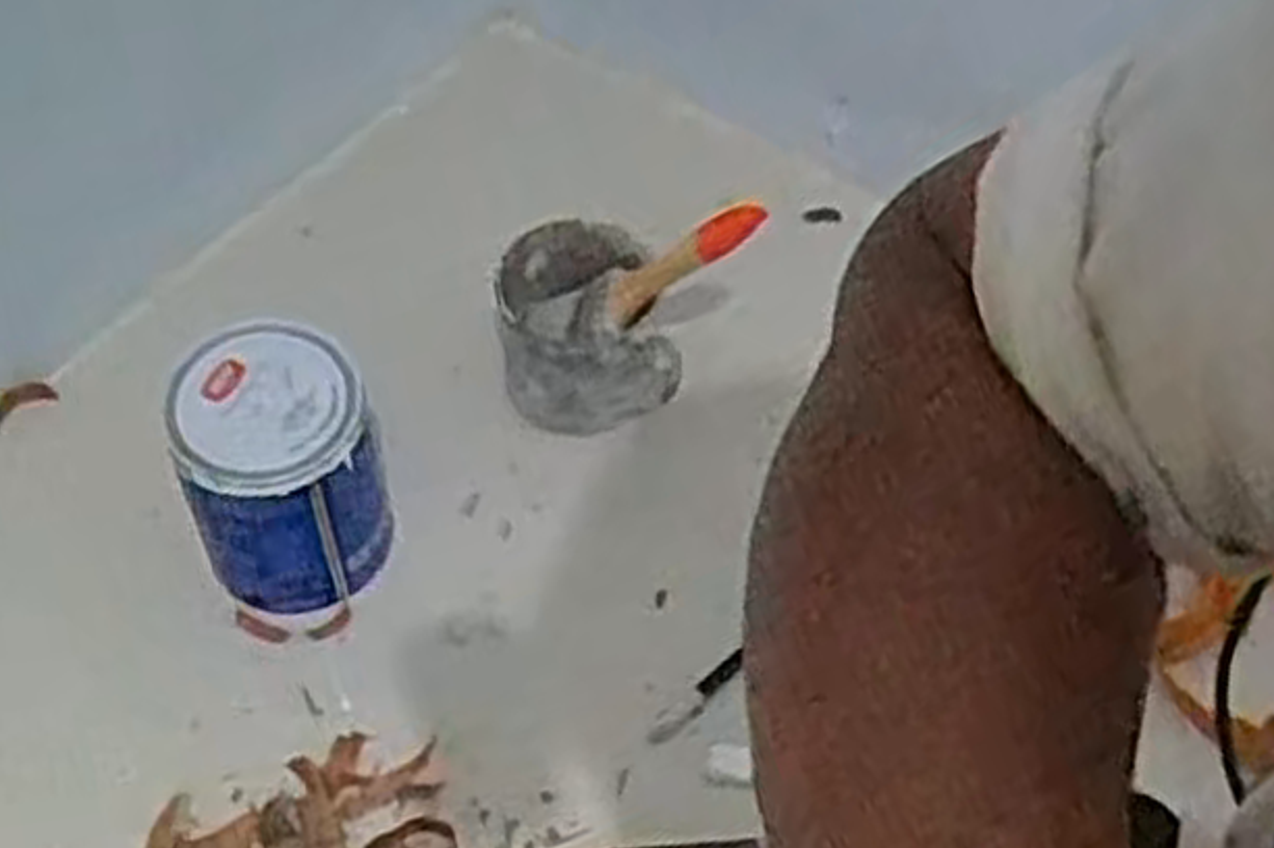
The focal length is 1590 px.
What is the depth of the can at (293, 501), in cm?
86.6
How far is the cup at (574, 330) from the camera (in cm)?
94.3
